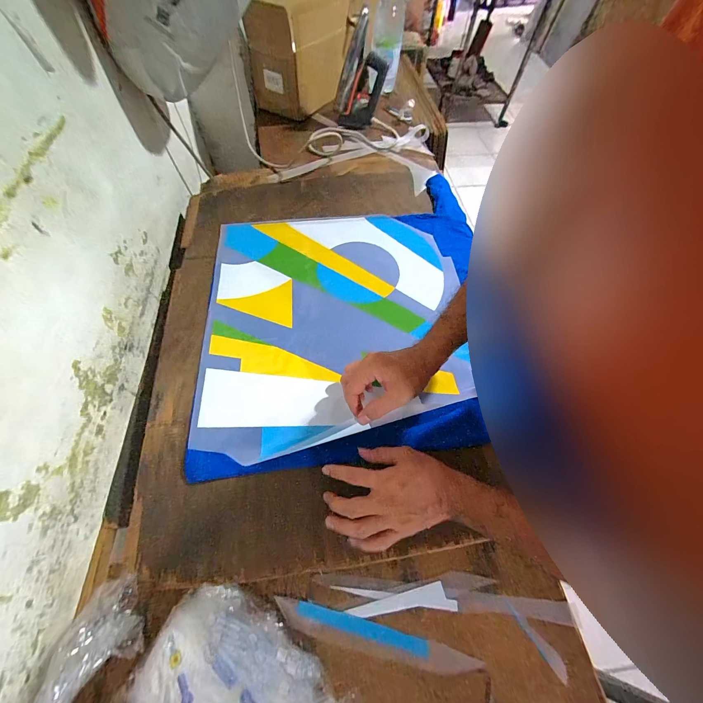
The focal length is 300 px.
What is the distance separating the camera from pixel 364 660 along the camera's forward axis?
343 mm

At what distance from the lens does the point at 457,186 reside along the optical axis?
2236 millimetres

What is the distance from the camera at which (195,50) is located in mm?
536

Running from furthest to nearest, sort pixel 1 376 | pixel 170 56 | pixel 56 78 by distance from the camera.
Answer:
pixel 170 56, pixel 56 78, pixel 1 376

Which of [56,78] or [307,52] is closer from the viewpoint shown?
[56,78]

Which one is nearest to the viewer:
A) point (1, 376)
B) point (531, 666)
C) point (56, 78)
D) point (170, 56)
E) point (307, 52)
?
point (1, 376)

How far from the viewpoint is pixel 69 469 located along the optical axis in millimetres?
379

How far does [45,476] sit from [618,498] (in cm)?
65.1

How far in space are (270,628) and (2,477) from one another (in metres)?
0.330

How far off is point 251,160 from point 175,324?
87.4 centimetres

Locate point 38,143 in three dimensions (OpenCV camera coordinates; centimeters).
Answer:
(-38.3, -25.5, 36.9)

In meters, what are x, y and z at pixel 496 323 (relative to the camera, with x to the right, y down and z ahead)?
(0.240, -0.046, 0.498)

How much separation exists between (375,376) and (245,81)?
0.899 m

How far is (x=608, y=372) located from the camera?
0.399m

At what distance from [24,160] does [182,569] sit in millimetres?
522

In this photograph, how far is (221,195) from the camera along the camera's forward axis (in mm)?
698

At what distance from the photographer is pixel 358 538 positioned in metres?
0.351

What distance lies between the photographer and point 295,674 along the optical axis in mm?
332

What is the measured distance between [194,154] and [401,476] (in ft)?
2.878

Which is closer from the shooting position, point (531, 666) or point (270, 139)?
point (531, 666)

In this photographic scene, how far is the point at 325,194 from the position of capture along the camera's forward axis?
0.724m

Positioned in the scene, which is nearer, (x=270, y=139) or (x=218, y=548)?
(x=218, y=548)

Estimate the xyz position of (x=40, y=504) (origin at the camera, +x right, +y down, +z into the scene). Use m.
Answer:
(-0.351, 0.173, 0.340)
